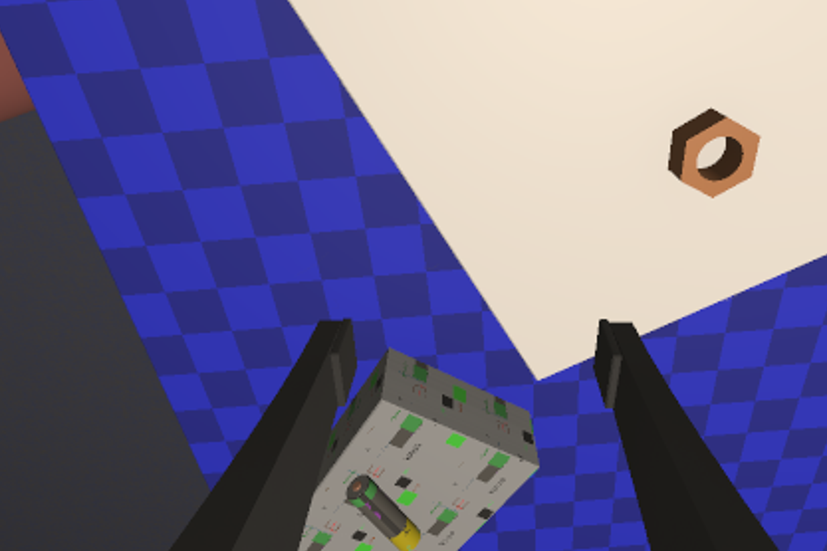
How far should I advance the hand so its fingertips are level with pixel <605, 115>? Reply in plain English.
0.070 m.
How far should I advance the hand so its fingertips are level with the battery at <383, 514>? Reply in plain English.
0.053 m.
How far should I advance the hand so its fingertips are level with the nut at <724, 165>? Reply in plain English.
0.066 m.
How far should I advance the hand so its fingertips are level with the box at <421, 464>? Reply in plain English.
0.066 m.
